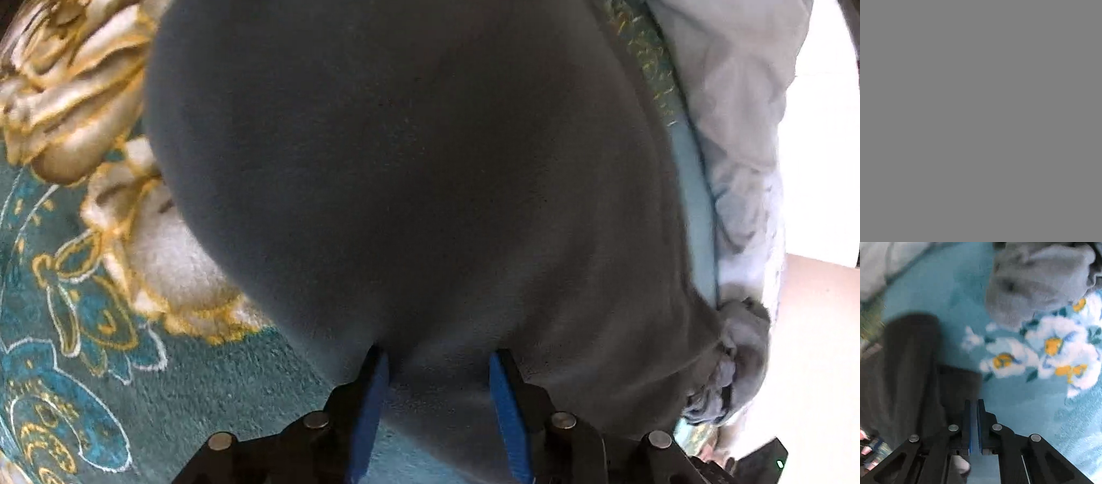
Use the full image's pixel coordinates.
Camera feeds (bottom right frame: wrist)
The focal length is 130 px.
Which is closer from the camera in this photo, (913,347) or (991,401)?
(913,347)

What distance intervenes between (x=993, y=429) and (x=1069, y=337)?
141 millimetres

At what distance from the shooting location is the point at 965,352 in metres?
0.17

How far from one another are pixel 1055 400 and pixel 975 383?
0.359 ft

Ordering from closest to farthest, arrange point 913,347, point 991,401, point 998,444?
point 998,444 < point 913,347 < point 991,401

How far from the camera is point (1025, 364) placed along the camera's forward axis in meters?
0.15

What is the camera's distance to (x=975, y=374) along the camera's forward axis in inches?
6.45

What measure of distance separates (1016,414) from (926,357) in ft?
0.44

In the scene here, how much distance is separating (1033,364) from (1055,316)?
0.230 ft

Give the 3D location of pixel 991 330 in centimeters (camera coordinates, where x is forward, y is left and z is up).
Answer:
(15.9, -1.4, 4.2)

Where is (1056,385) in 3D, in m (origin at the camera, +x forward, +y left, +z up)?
(0.136, -0.096, -0.026)

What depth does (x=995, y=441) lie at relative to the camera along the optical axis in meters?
0.07

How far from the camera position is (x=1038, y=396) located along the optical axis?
144 millimetres

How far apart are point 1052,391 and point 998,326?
10.9 centimetres

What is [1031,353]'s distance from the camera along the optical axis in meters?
0.14

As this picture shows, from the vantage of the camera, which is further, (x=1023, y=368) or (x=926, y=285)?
(x=926, y=285)

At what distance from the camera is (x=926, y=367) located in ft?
0.44

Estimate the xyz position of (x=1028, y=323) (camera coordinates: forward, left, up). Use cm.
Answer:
(14.3, -6.0, 5.0)

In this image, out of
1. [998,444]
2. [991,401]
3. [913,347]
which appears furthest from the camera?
[991,401]

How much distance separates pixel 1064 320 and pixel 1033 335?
50 mm

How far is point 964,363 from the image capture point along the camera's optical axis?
0.17m

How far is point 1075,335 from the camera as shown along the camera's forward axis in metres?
0.12
